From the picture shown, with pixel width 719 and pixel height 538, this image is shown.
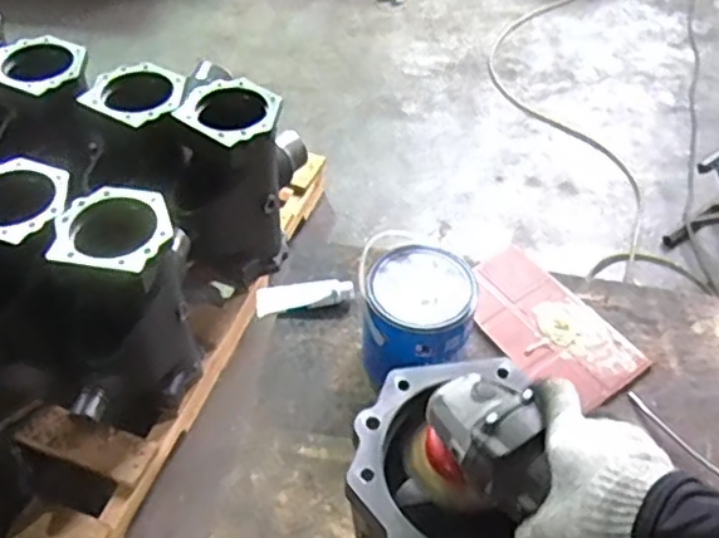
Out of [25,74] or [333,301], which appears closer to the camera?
[333,301]

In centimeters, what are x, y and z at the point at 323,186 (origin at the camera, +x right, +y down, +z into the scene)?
(-9.8, -22.6, 207.7)

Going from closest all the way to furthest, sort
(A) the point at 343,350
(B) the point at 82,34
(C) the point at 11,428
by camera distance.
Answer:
(A) the point at 343,350 < (C) the point at 11,428 < (B) the point at 82,34

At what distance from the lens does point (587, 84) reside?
100.47 inches

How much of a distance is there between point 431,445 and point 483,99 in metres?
2.029

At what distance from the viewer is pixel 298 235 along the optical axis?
1933 mm

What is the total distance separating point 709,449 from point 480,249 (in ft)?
3.322

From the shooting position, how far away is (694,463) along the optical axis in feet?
3.355

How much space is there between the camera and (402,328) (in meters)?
0.992

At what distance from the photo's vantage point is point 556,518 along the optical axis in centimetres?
44.3

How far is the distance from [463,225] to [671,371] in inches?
38.41

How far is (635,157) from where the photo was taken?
2329 millimetres

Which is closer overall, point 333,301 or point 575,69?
point 333,301

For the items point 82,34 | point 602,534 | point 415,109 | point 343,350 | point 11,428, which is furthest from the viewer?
point 82,34

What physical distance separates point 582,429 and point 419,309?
53.3 centimetres

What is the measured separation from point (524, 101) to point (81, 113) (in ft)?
4.863

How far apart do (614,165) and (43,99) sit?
1.571m

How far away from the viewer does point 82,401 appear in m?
1.221

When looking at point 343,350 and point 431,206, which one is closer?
point 343,350

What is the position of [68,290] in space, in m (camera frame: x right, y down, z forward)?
(-0.469, 0.035, 1.221)

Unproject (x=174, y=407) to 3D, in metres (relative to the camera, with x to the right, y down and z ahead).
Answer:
(-0.365, 0.273, 1.490)

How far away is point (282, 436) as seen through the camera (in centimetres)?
103.8

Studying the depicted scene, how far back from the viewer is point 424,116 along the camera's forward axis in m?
2.385
